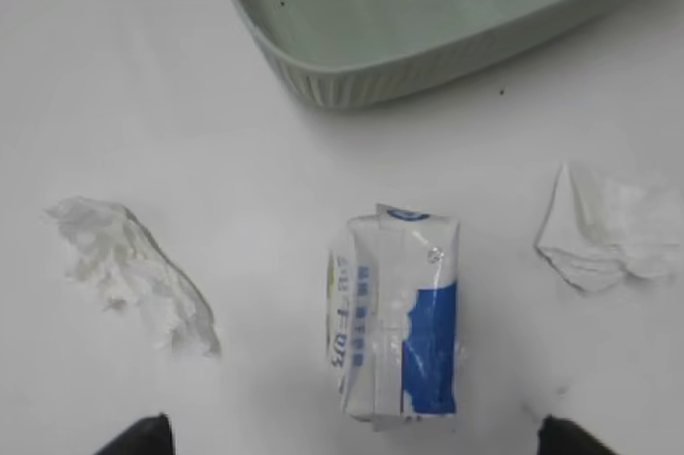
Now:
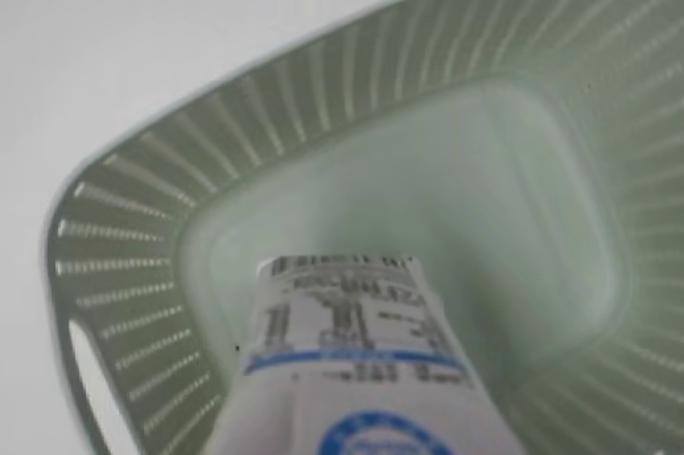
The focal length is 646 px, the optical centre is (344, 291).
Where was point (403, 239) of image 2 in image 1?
out of view
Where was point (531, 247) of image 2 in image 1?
out of view
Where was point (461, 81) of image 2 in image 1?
out of view
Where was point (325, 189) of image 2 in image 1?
out of view
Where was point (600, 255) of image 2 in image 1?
out of view
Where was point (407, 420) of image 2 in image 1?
moved
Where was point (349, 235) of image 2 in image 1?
out of view
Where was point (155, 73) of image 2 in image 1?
out of view
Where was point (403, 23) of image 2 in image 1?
out of view
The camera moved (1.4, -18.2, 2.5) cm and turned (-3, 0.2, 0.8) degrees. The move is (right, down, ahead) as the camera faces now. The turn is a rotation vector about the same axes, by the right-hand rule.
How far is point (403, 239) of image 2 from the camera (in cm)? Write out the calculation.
Match in image 1: out of view, so can't triangulate
Estimated depth ≈ 27.7 cm
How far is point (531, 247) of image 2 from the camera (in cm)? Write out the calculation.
Match in image 1: out of view, so can't triangulate
Estimated depth ≈ 27.9 cm
